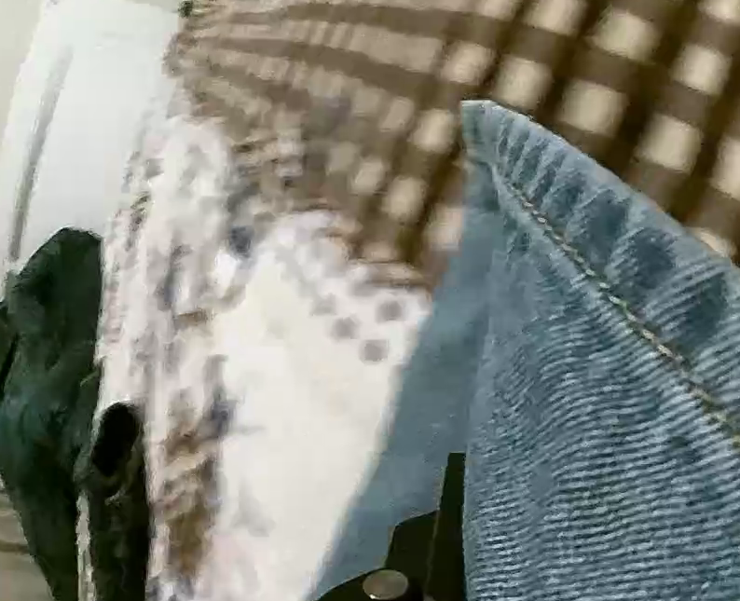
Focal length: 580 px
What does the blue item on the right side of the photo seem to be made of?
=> It seems to be made of denim fabric.
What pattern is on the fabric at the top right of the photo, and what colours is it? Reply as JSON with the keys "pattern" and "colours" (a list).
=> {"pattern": "checked", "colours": ["brown", "cream"]}
How far apart, point to point, are pixel (682, 481) and the pants at (642, 400)?
=> 14 mm.
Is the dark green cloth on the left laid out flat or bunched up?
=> The dark green cloth is bunched up.
